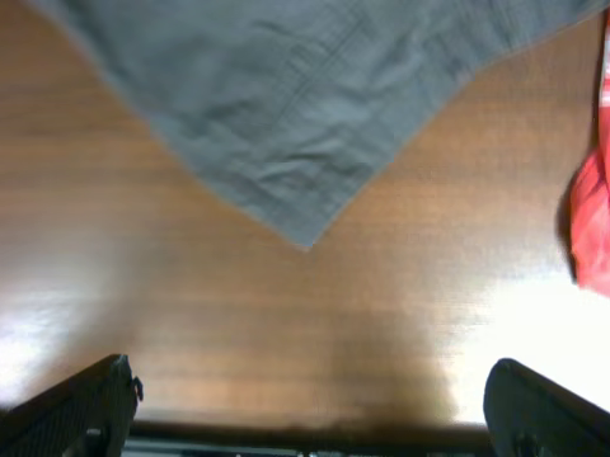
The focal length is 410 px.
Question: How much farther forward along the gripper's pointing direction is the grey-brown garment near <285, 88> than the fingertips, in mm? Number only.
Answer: 314

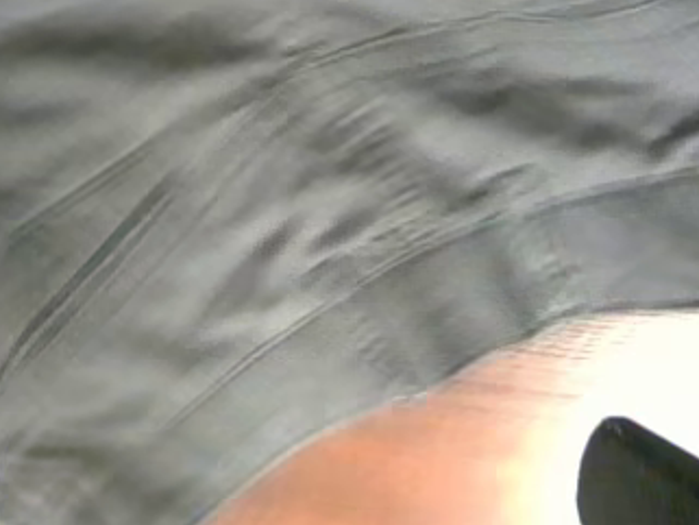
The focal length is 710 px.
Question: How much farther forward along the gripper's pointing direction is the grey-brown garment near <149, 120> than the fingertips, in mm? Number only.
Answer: 150

